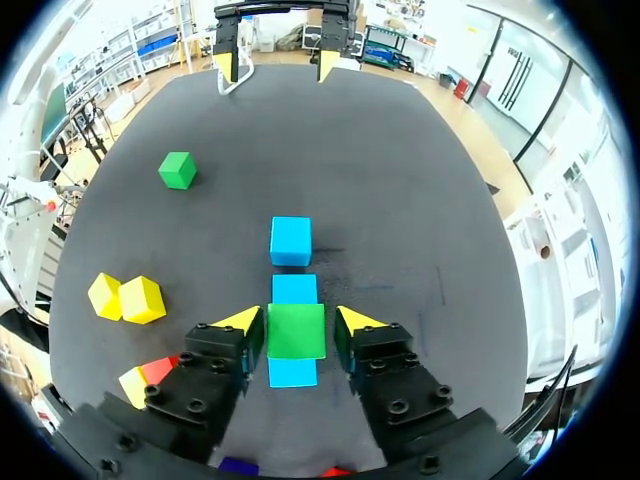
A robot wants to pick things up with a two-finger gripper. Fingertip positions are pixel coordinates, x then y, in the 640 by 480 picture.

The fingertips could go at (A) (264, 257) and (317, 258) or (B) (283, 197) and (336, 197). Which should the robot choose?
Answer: A

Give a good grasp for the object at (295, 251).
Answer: [[260, 245], [322, 247]]

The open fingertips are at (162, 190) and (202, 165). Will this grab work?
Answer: Yes

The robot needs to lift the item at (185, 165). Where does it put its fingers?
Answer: [[151, 194], [207, 154]]

